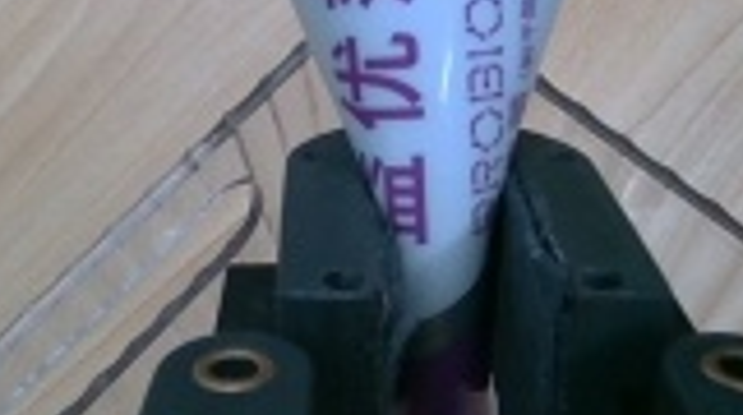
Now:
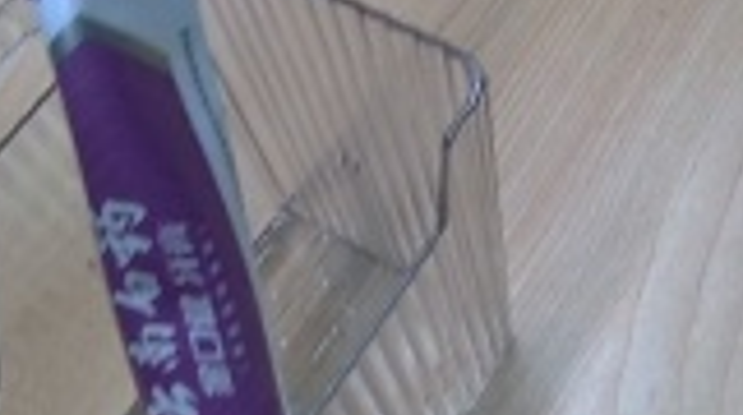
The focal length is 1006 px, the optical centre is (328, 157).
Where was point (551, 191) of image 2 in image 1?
out of view
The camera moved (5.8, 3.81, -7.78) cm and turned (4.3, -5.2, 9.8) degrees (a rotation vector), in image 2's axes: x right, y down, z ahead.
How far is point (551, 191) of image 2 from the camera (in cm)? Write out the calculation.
Same point in image 1: out of view, so can't triangulate
Estimated depth ≈ 27.0 cm
